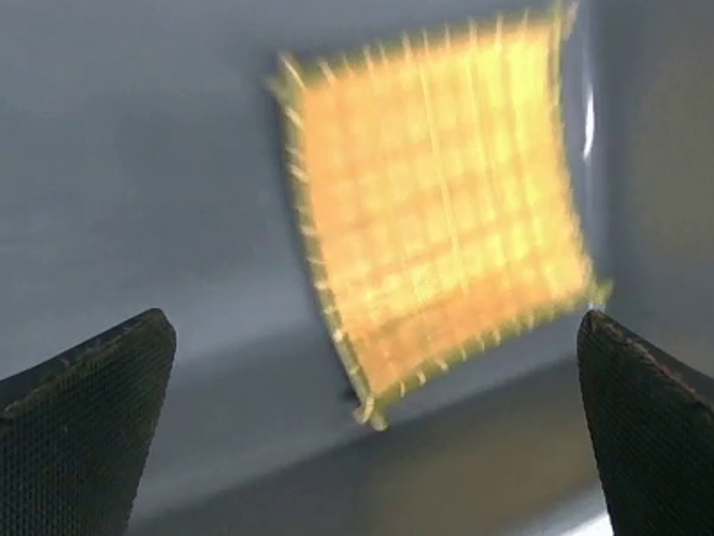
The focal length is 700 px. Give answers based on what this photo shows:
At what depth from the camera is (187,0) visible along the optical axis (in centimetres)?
36.4

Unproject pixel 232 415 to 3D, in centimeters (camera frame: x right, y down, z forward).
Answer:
(-7.1, 8.4, 41.0)

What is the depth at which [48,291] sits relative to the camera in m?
0.35

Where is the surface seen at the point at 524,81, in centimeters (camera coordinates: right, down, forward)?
(11.5, -12.8, 46.9)

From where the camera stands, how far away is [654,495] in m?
0.10

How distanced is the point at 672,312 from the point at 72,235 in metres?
0.39

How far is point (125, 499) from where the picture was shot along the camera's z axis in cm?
12.9

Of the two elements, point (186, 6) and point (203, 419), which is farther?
point (203, 419)

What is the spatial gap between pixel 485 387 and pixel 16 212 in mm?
308

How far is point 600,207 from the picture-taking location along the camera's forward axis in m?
0.51

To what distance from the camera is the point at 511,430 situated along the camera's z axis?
0.43 metres

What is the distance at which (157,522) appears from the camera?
1.279 ft

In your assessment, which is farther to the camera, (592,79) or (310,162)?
(592,79)

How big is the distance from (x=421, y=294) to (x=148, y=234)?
17.3 centimetres

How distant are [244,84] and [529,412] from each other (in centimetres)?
27.0

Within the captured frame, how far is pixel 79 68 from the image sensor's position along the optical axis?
1.133 feet

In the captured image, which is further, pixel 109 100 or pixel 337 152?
pixel 337 152

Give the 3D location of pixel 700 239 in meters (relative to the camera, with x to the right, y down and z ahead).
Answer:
(0.233, -0.019, 0.459)

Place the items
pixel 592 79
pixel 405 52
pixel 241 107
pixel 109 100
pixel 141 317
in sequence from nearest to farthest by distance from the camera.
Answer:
pixel 141 317, pixel 109 100, pixel 241 107, pixel 405 52, pixel 592 79

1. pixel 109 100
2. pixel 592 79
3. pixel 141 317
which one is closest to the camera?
pixel 141 317

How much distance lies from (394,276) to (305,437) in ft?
0.37

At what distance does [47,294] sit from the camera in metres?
0.35

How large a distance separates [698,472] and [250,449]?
0.36 m
